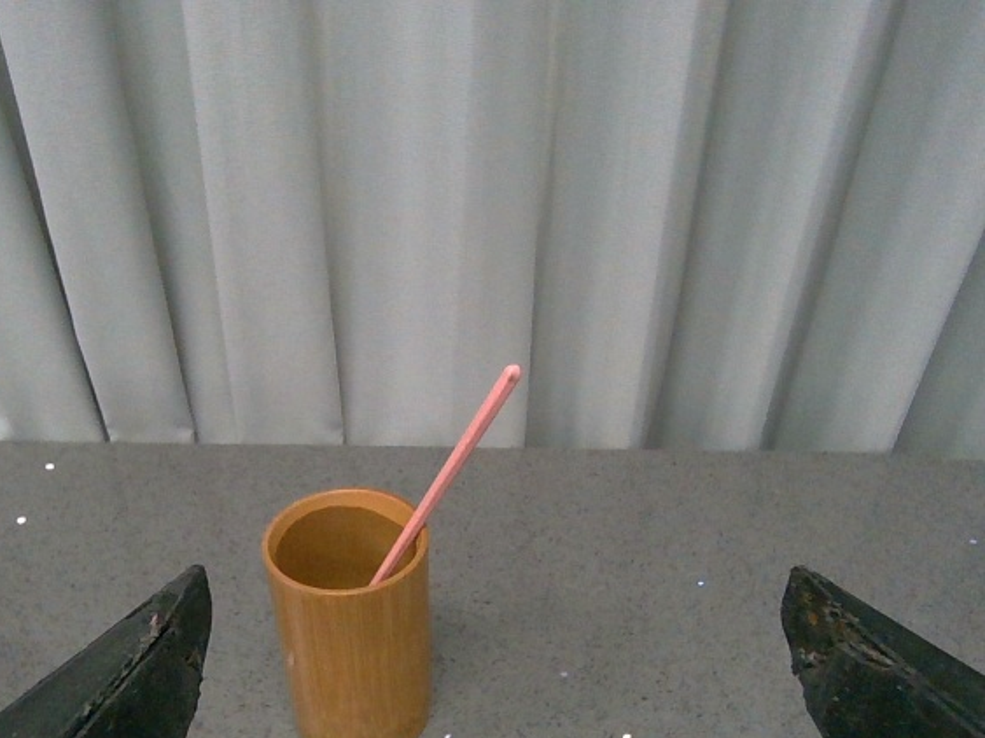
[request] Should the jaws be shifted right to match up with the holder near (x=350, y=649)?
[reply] No
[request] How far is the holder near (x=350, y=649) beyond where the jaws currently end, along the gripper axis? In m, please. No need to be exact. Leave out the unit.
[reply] 0.15
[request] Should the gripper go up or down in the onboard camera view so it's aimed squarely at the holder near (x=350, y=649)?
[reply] down
